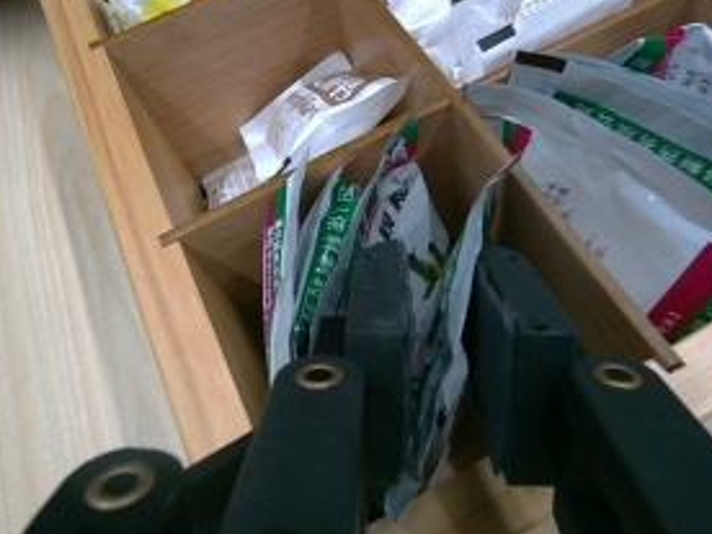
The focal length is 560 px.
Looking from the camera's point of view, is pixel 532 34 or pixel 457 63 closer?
pixel 532 34

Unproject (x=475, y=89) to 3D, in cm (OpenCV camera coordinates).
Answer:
(2.7, -4.0, 12.2)

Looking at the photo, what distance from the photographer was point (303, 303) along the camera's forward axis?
0.096m

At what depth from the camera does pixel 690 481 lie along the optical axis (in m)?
0.050

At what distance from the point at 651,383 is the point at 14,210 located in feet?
0.782

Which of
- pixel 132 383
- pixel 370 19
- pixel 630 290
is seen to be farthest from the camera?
pixel 132 383

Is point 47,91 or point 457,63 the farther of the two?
point 47,91

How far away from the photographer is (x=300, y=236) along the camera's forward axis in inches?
4.31

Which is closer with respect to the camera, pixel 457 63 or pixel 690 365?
pixel 690 365

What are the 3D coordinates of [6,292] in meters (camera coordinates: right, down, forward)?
(-0.127, 0.009, 0.210)

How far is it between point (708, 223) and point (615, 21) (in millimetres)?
54

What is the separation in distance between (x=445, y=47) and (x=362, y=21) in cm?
2.5

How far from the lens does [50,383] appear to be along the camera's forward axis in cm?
19.1

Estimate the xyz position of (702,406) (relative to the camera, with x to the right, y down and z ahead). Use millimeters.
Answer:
(57, 23, 89)

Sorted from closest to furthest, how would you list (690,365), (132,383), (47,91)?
(690,365) < (132,383) < (47,91)

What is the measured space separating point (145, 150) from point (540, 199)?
9.4 cm

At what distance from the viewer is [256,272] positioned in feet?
0.456

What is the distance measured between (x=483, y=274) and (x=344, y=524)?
0.049 m

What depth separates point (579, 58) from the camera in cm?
11.3

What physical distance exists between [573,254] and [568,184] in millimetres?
28

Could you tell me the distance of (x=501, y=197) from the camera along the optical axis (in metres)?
0.121

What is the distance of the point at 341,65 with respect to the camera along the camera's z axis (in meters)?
0.185

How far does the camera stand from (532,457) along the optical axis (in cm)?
7.4
